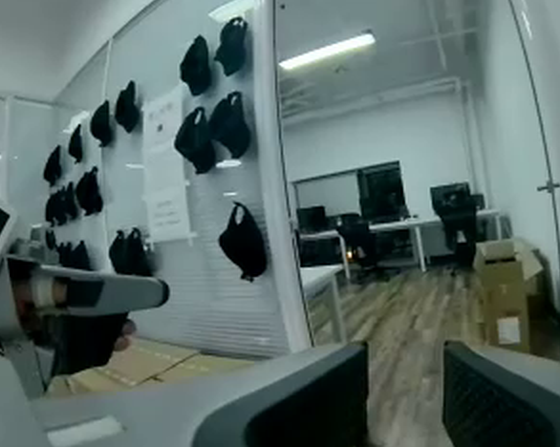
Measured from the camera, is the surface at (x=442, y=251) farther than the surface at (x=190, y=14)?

yep

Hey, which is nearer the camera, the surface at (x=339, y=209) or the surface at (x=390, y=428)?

surface at (x=390, y=428)

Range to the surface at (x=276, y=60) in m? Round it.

1.0

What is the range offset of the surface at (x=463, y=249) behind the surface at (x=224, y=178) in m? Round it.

1.9

